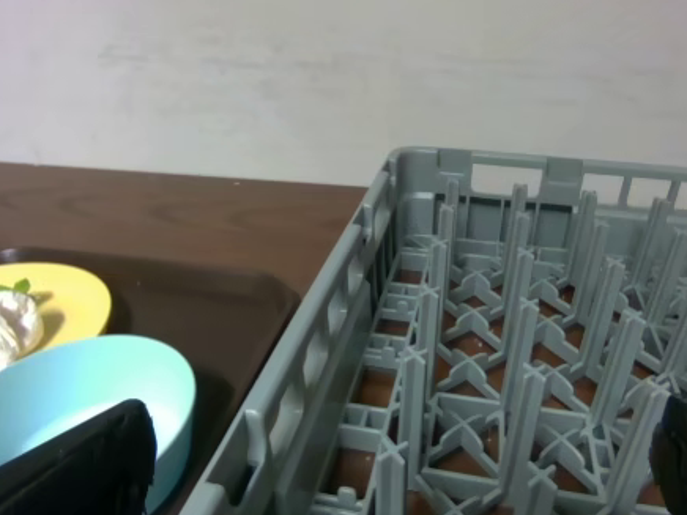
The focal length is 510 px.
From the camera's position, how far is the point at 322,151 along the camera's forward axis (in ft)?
1.974

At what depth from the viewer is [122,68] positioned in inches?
23.96

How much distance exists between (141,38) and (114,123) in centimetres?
11.2

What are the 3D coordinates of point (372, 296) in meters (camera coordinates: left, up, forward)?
(-0.022, -0.028, 0.370)

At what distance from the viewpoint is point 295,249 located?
0.499m

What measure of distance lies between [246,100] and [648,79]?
16.94 inches

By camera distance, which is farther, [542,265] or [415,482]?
[542,265]

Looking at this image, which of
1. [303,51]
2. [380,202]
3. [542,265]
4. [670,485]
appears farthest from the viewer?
[303,51]

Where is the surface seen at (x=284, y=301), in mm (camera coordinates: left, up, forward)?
(46, -35, 418)

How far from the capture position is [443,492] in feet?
0.861

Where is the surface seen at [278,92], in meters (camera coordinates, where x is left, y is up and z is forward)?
(0.071, 0.185, 0.580)

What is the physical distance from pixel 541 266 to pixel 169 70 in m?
0.459

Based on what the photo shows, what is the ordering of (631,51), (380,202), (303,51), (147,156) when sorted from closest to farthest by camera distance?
(380,202) < (631,51) < (303,51) < (147,156)

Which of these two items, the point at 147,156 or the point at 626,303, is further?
the point at 147,156

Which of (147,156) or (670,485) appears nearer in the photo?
(670,485)

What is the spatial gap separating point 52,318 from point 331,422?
0.248 m

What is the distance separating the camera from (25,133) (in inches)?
26.73

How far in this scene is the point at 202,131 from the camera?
24.53 inches

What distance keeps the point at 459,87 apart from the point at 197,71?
292mm

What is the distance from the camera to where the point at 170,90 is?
608 millimetres

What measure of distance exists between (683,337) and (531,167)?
7.46 inches

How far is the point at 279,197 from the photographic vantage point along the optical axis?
598 millimetres

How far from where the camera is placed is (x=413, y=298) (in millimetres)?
395
